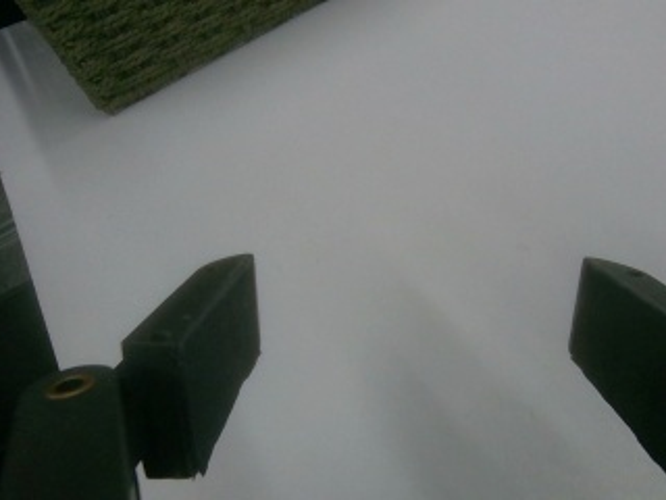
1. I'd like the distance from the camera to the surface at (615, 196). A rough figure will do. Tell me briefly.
20cm from the camera.
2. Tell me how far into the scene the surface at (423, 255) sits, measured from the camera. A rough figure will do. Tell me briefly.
Roughly 20cm.
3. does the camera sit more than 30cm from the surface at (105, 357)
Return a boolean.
false
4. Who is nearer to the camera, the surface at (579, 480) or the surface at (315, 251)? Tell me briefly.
It looks like the surface at (579, 480) is nearer.
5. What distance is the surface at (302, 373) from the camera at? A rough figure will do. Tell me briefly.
Roughly 18cm.
